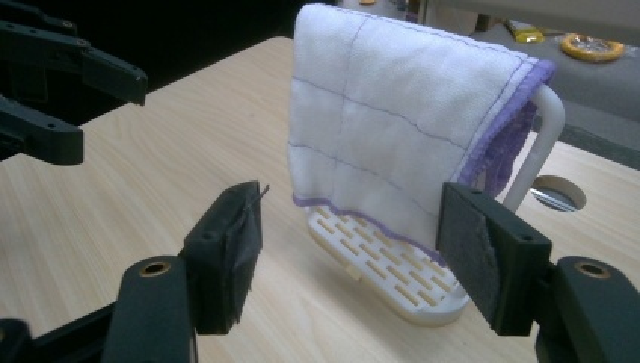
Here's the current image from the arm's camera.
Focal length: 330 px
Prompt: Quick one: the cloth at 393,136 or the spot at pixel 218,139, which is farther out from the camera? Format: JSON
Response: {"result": "spot at pixel 218,139"}

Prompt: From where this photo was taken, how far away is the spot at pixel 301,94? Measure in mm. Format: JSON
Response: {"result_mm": 205}

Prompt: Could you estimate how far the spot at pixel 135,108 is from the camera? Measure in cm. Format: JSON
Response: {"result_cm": 50.7}

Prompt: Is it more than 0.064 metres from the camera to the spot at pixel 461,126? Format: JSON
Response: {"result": true}

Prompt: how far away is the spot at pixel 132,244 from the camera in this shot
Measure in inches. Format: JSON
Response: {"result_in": 12.9}

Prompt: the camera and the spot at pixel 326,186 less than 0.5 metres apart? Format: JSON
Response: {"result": true}

